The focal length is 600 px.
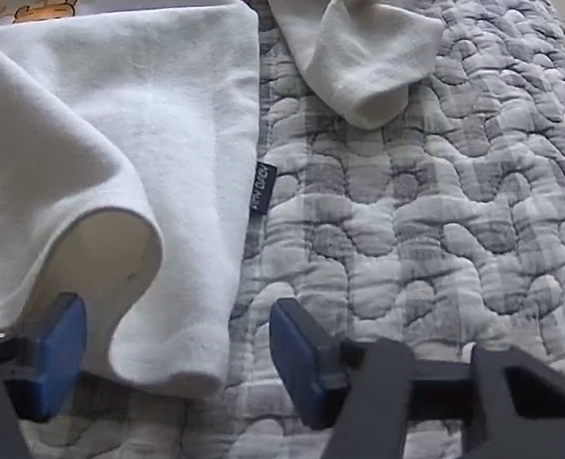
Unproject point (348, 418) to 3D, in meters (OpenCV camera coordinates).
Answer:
(0.009, 0.024, 0.074)

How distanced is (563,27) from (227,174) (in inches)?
10.37

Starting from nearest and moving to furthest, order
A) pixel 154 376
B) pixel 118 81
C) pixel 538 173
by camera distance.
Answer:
pixel 154 376
pixel 538 173
pixel 118 81

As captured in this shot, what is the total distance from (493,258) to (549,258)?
0.069 ft

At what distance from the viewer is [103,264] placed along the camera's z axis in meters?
0.19

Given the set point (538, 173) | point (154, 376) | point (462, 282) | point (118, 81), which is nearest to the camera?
point (154, 376)

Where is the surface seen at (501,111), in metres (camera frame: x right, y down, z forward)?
(0.099, -0.050, 0.254)

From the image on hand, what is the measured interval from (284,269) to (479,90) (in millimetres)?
131

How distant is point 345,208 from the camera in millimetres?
220

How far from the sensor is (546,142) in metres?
0.24

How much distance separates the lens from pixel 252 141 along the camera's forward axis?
0.788 ft

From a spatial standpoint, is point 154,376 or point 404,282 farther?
point 404,282

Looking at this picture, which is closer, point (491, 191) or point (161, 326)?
point (161, 326)

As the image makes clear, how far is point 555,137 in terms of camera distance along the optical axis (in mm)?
242

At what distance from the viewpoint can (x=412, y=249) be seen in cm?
20.7

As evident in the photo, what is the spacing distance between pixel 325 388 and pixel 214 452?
8.5 cm

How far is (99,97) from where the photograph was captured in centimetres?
25.8

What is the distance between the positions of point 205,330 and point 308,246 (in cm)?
5.3

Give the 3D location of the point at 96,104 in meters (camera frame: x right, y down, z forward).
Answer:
(-0.082, -0.055, 0.254)

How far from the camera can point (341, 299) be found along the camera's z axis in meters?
0.20

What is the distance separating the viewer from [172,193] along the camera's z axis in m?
0.22

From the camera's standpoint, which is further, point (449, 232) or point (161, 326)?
point (449, 232)
